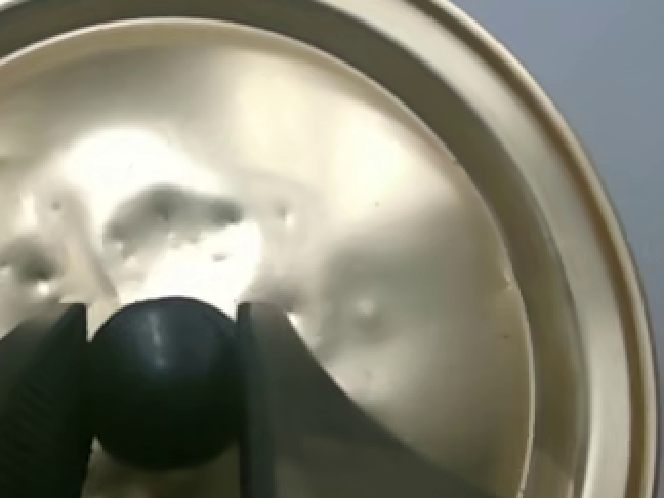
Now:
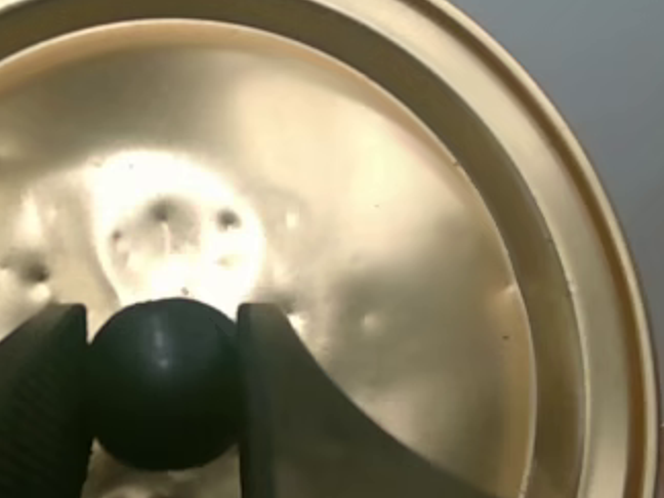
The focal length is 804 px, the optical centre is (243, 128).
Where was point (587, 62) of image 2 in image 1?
[636, 192]
